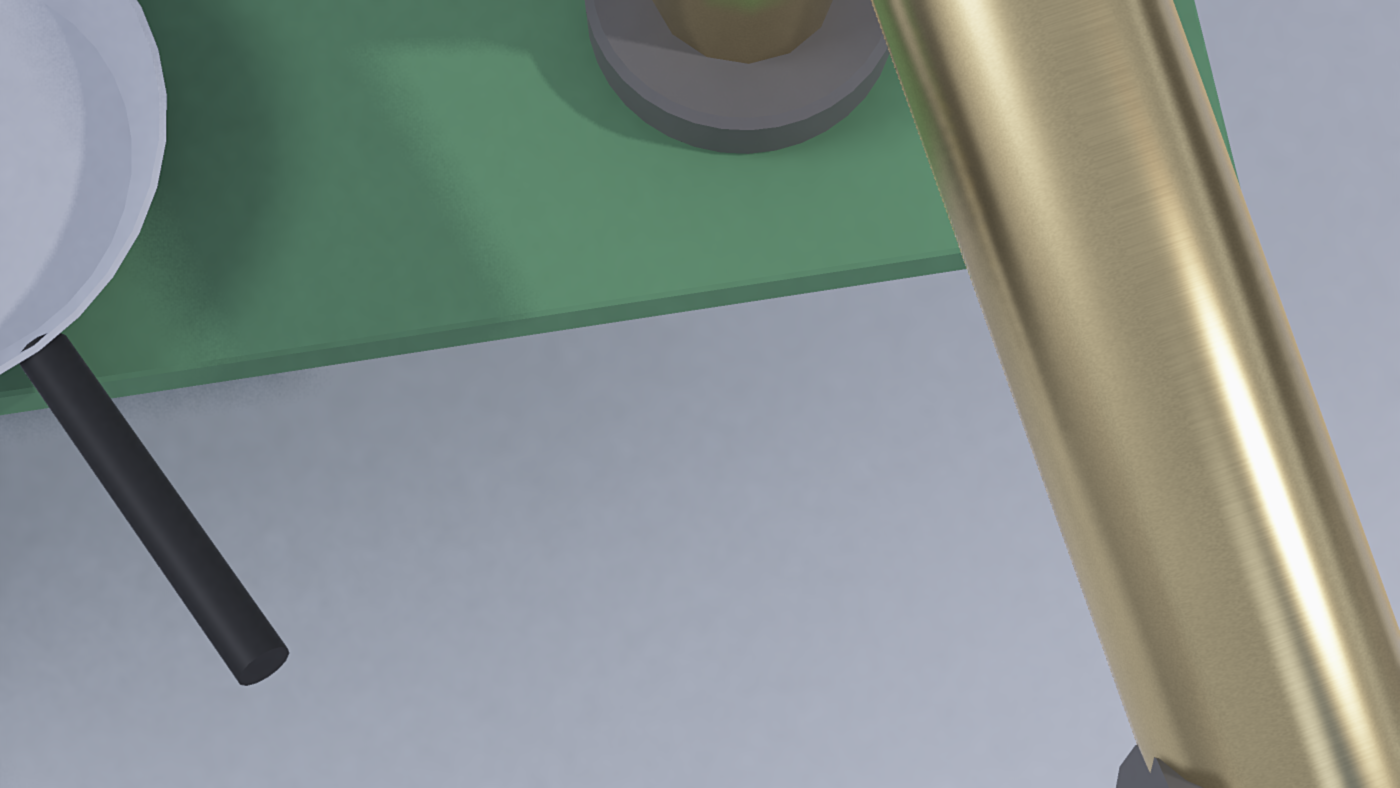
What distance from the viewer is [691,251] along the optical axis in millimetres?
784

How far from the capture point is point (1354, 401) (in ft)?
5.151

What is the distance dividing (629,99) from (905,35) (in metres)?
0.285

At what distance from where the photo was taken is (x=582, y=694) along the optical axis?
4.942ft

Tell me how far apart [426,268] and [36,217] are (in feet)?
0.564

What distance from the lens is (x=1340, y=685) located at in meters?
0.487

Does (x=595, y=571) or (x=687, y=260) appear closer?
(x=687, y=260)

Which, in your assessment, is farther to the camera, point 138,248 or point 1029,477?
point 1029,477

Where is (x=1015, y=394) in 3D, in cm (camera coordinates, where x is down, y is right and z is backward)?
(0.0, 9.2, -52.3)

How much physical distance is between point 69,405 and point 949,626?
95.0 cm

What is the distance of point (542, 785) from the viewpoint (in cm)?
148.8

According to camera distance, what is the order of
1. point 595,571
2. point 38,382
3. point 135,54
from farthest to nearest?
point 595,571, point 135,54, point 38,382

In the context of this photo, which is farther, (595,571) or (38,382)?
(595,571)

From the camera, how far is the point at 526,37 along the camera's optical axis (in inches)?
31.81

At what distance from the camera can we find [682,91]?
76.4 cm

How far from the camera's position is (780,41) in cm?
75.4

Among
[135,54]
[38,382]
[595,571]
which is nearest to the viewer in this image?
[38,382]

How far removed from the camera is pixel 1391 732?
19.35 inches

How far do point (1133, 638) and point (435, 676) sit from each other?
1.075 m

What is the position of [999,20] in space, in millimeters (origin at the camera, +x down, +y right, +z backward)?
(-103, 82, -493)

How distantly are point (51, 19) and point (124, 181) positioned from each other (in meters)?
0.086

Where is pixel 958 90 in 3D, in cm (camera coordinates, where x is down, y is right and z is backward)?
(-8.5, 7.3, -50.3)

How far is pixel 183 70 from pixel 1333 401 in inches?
43.63
